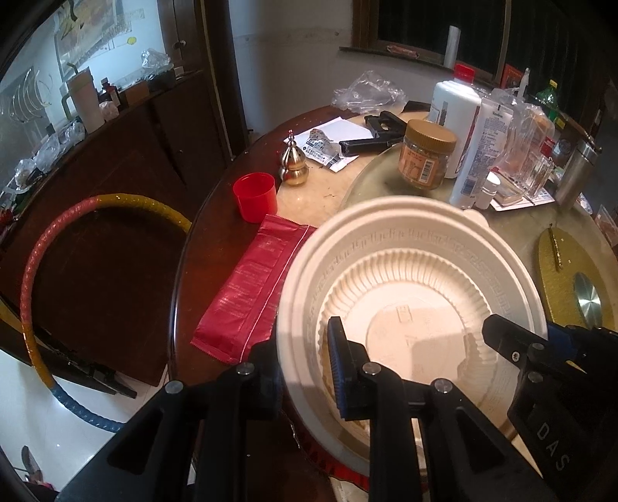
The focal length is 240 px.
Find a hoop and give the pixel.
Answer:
(28, 284)

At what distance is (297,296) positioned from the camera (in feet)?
0.322

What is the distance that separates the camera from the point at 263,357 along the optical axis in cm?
8.6

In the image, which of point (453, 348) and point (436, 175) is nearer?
point (453, 348)

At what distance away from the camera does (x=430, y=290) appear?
14.5 centimetres

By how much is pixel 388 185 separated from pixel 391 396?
1.089 feet

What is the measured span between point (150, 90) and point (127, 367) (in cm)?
116.8

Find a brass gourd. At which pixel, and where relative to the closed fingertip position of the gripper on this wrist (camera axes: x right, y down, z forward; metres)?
(294, 162), offset (-0.016, -0.174, 0.186)

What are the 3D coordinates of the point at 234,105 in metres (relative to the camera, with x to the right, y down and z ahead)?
(-0.460, -1.002, 1.245)

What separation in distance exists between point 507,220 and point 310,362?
16.65 inches

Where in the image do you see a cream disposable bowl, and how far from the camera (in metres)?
(417, 278), 0.147 metres

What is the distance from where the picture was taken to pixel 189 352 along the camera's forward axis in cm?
20.7

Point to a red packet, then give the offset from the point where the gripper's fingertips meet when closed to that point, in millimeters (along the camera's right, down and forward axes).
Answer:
(247, 294), offset (-57, -3, 96)

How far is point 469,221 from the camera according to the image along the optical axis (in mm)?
120

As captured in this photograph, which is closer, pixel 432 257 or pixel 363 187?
pixel 432 257

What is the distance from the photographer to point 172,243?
0.909m

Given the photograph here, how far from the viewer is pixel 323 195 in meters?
0.330

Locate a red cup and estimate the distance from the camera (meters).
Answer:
[255,197], 0.271 meters

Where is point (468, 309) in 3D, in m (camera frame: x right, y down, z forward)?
(0.109, 0.033, 0.131)

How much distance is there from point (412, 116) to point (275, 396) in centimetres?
70.1

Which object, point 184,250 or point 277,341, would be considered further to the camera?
point 184,250

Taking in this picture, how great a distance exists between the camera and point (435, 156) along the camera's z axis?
0.244 m
